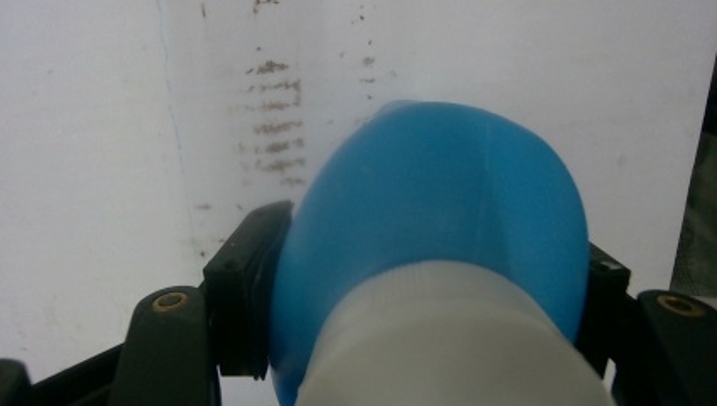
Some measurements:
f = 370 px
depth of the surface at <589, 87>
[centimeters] 20.0cm
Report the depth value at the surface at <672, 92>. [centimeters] 19.9cm
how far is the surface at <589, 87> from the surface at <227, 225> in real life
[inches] 8.9in
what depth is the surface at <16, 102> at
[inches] 8.7in
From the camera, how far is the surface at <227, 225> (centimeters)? 23.2cm
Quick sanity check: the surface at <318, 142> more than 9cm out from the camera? yes
